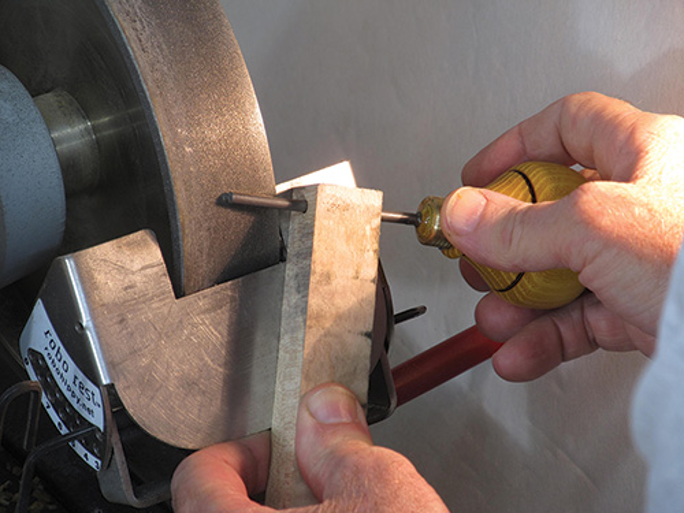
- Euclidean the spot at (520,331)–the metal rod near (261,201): 23 centimeters.
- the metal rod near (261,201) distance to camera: 49 centimeters.
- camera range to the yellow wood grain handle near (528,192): 55 centimeters.
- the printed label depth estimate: 50 centimeters.
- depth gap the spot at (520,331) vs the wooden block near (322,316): 15 centimeters.
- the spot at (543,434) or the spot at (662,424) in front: The spot at (662,424).
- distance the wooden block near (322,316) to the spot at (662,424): 21 centimeters.
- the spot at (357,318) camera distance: 53 centimeters.
